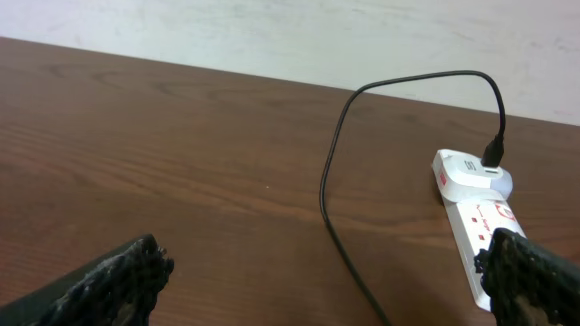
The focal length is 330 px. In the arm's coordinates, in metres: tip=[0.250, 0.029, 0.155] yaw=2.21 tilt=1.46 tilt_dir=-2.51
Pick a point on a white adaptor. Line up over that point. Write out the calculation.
White adaptor: at (474, 185)
Where the gripper would land: below the picture
Error right in the picture ≈ 0.172 m
Error up in the picture ≈ 0.205 m
Picture right, in the arm's axes = (cos(yaw), sin(yaw)) = (cos(2.21), sin(2.21)) = (-0.597, 0.803)
Picture up, in the arm's axes = (-sin(yaw), cos(yaw)) = (-0.803, -0.597)
Move = error right * picture right + error up * picture up = 0.172 * (-0.597, 0.803) + 0.205 * (-0.803, -0.597) = (-0.267, 0.016) m
Target = tip + move = (0.250, 0.029) + (-0.267, 0.016) = (-0.017, 0.045) m
Length of the move = sqrt((-0.267)^2 + 0.016^2) = 0.267 m
Already lined up (within 0.02 m)? 0.267 >= 0.02, so no
